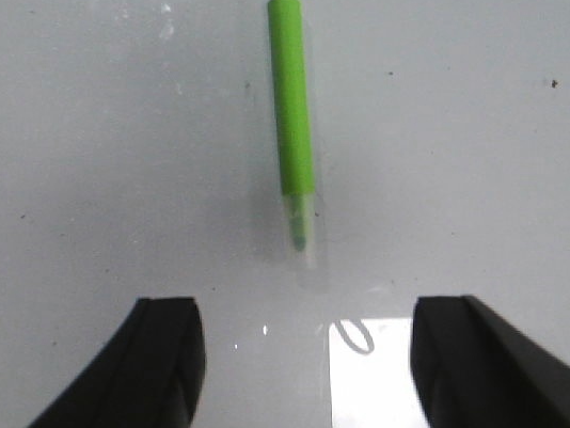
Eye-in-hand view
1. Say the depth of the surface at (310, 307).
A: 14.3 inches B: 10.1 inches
B
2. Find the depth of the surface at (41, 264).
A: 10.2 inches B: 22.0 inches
A
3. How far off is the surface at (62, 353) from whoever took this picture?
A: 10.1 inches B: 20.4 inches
A
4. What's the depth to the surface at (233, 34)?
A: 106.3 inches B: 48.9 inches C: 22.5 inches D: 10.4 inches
D
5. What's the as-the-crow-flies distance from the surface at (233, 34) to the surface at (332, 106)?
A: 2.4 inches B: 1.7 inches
A
